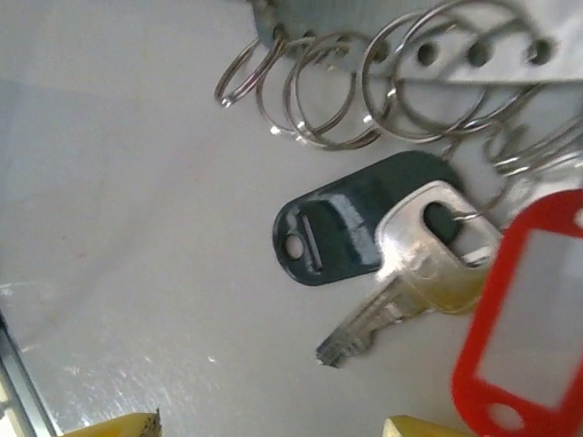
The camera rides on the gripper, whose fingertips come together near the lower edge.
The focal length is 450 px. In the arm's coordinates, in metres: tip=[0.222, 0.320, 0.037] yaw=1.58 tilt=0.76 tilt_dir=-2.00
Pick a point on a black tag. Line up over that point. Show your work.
Black tag: pixel (343, 235)
Going straight down, the gripper lands at: (337, 395)
Error right in the image ≈ 0.001 m
Error up in the image ≈ 0.041 m
Image right, in the arm's axes = (cos(yaw), sin(yaw)) = (cos(1.58), sin(1.58)) = (-0.009, 1.000)
Image up, in the arm's axes = (-sin(yaw), cos(yaw)) = (-1.000, -0.009)
Move = error right * image right + error up * image up = 0.001 * (-0.009, 1.000) + 0.041 * (-1.000, -0.009) = (-0.041, 0.001) m
New position = tip + move = (0.222, 0.320) + (-0.041, 0.001) = (0.181, 0.321) m
Length of the move = sqrt((-0.041)^2 + 0.001^2) = 0.041 m
Lined up already (within 0.02 m)? 0.041 >= 0.02, so no
